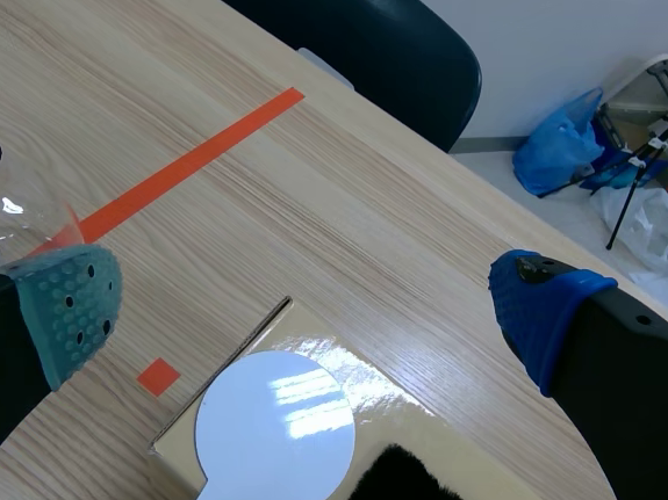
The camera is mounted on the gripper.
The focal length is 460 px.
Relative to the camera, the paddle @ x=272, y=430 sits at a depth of 19.5cm.
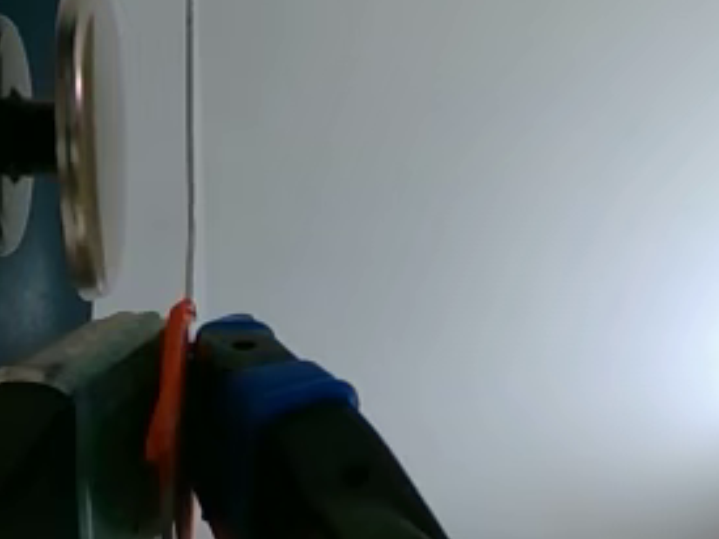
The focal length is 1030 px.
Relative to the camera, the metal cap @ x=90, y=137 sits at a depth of 13.1cm.
